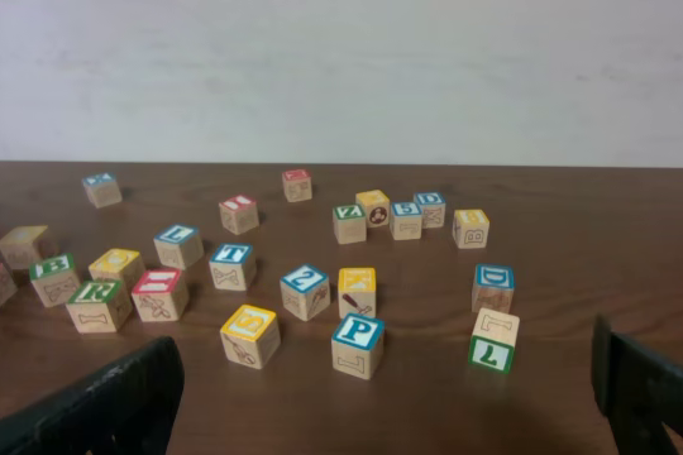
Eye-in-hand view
Operator: Estimate the left/right move needed to align the gripper with the patterned cube @ 304,285. Give it in cm. Digits only. Positive means right.
Robot: -6.5
Operator: What's the distance from the claw tips to the yellow-faced cube @ 469,225 (cm)? Digits only.
Robot: 34.4
Operator: How far in front of the end effector tip, along its axis, is the patterned cube @ 304,285 (cm)? Digits only.
Robot: 21.1
